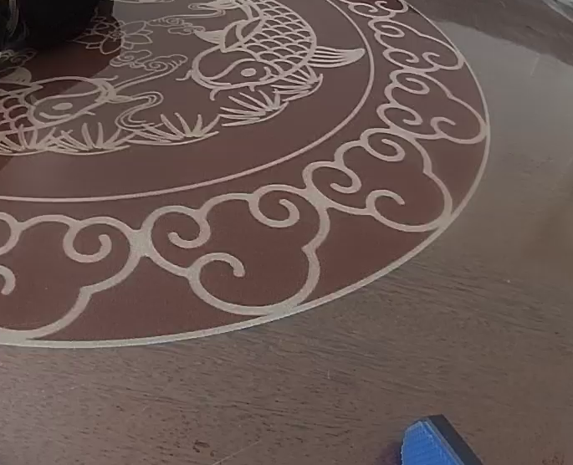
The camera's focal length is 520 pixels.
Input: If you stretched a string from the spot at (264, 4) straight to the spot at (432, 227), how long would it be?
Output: Roughly 0.160 m.
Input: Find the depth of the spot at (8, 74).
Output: Depth: 0.193 m.
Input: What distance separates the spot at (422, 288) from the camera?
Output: Around 0.151 m.
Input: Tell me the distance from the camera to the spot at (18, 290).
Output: About 0.127 m.
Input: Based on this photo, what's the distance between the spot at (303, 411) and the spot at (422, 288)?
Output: That's roughly 0.054 m.
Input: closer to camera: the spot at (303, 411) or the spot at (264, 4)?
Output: The spot at (303, 411), it seems.
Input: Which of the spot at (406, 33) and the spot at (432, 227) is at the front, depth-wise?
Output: That's the spot at (432, 227).
